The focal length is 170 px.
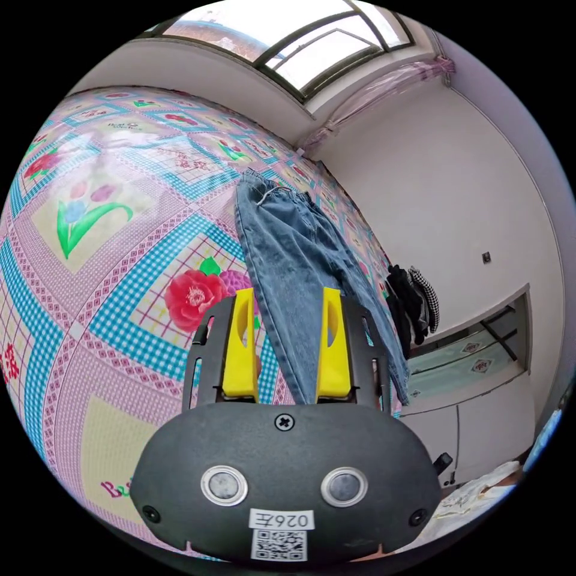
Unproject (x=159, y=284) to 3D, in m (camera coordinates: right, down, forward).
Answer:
(-0.161, -0.011, 0.174)

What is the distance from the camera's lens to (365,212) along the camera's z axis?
5.197ft

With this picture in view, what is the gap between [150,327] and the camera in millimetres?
147

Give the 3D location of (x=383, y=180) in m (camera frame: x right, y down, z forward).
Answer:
(0.965, -1.160, 1.349)

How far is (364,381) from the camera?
0.064m

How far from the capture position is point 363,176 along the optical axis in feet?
4.762

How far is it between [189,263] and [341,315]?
218 mm

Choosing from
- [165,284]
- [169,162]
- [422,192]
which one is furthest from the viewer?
[422,192]

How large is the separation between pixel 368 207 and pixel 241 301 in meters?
1.910

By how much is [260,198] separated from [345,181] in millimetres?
1743

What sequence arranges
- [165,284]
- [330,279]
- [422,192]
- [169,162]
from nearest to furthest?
[165,284] < [169,162] < [330,279] < [422,192]

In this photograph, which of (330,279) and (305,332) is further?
(330,279)

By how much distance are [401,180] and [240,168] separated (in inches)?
65.96

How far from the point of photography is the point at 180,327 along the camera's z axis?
6.81 inches

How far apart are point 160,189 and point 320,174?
169.6 cm

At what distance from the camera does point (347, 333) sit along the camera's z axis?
0.279ft

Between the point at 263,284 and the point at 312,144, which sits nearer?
the point at 263,284

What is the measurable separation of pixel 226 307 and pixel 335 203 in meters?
1.338

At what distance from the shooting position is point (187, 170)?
0.914ft

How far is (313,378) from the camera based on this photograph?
253mm

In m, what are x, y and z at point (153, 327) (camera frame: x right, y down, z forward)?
(-0.151, 0.038, 0.150)

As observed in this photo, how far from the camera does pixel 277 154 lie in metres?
0.819

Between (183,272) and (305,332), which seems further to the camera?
(305,332)
